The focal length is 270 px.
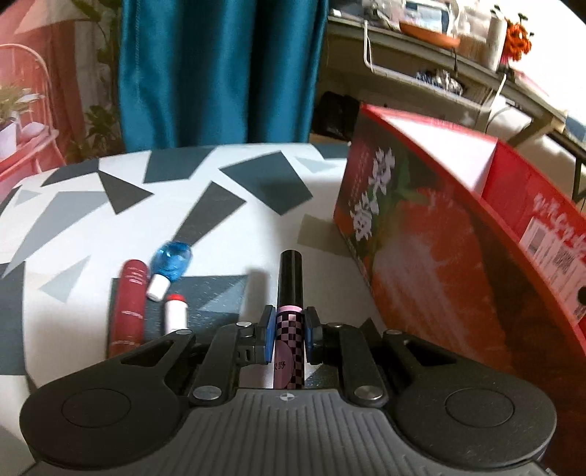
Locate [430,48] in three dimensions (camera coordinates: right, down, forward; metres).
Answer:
(0.324, -0.454, 0.439)

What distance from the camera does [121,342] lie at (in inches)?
5.62

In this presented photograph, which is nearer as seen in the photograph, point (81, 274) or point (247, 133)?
point (81, 274)

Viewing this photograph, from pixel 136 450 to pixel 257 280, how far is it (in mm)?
187

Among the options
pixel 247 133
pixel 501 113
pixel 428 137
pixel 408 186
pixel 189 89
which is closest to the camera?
pixel 408 186

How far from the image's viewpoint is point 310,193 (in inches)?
12.92

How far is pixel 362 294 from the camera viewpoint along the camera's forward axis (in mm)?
223

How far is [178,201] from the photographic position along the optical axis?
29.0 cm

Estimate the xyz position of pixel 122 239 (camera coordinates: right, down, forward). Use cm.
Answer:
(-16.3, -0.8, 23.5)

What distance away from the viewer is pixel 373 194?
0.203 meters

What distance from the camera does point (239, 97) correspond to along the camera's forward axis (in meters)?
0.383

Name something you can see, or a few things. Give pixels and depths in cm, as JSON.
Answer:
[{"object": "dark red tube", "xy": [129, 304], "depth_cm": 16.6}, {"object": "long black cap", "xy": [290, 278], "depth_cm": 15.6}, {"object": "white cap", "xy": [159, 288], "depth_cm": 19.0}]

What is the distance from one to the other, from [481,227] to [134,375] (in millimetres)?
146

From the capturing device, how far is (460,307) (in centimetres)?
12.0

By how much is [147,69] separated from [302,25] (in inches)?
10.04

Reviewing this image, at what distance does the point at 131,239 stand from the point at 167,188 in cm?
9.5

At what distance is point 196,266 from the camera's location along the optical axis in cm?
22.6

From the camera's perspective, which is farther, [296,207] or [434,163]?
[296,207]
